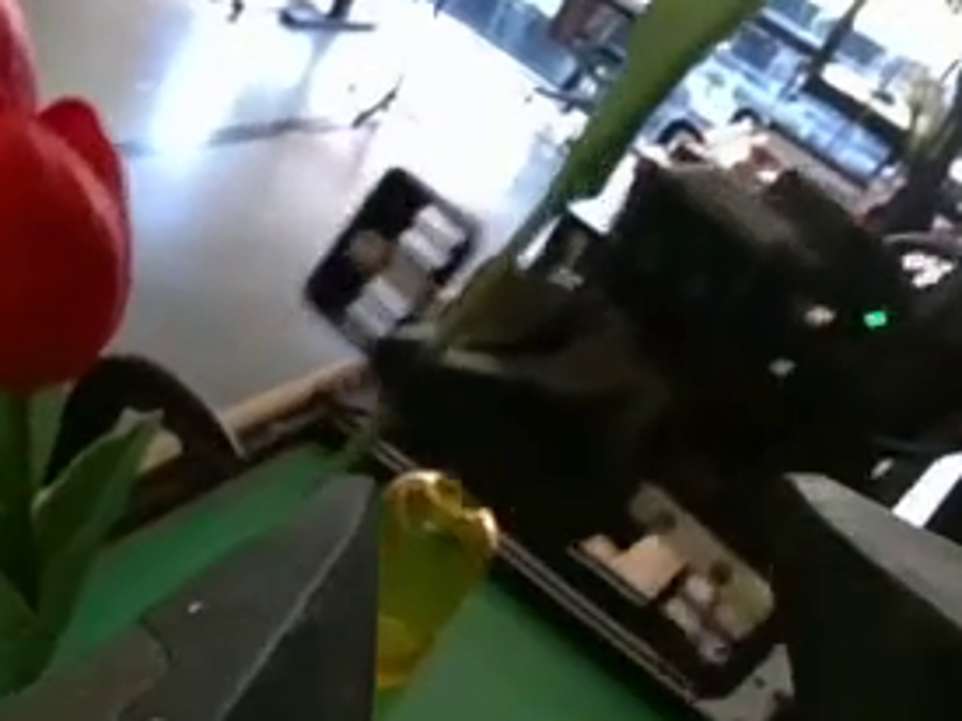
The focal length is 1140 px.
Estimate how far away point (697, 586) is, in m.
0.306
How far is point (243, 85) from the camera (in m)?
3.683
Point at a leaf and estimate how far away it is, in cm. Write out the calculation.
Pixel: (85, 502)
Opposite edges: (40, 585), (127, 421)
Apparent size = sqrt((127 - 40)^2 + (585 - 421)^2) = 186 px
Real size ≈ 3.8 cm
Depth = focal length * real size / apparent size = 1140 * 3.8 / 186 = 23.3 cm
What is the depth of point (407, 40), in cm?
489.0
